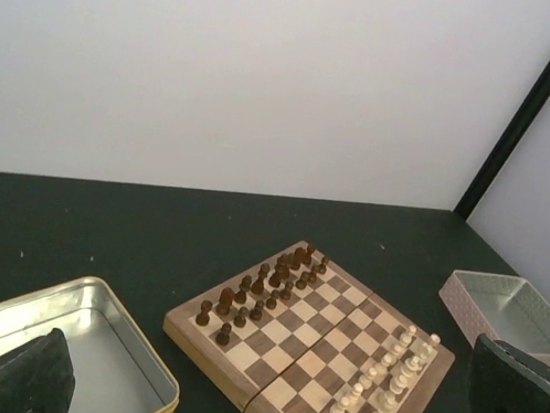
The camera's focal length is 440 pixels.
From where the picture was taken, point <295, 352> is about 525 mm away.
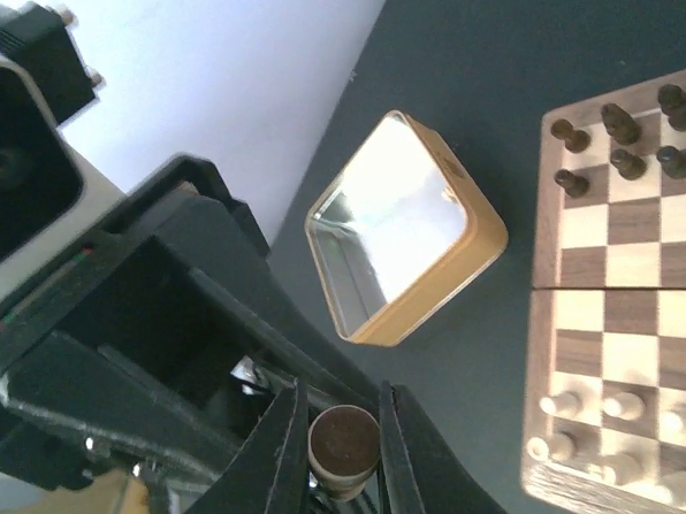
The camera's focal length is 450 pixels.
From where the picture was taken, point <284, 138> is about 734 mm away.
